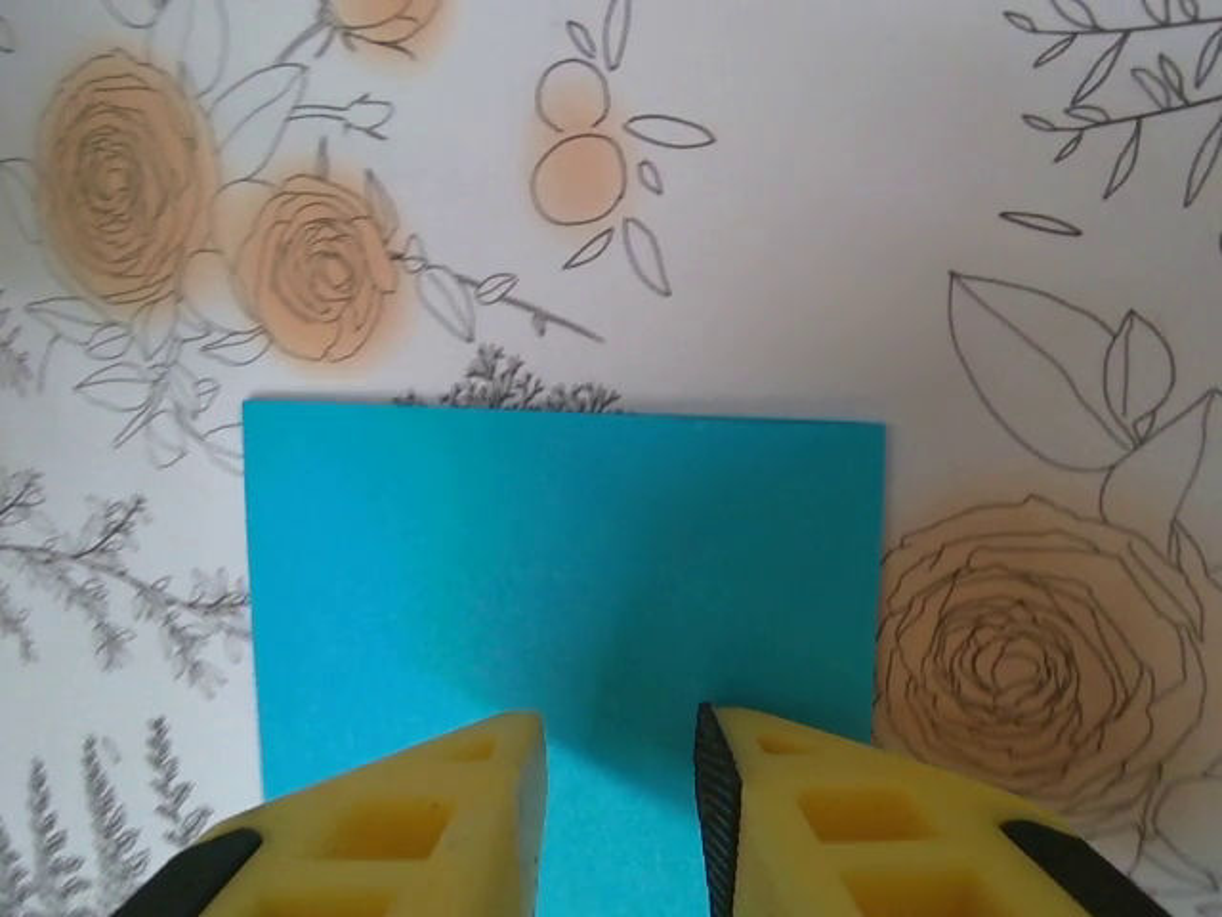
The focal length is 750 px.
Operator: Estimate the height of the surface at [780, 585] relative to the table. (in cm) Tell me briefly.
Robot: It's 0.0 centimetres up.
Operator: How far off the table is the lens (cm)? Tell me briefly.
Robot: It's 9.0 centimetres up.
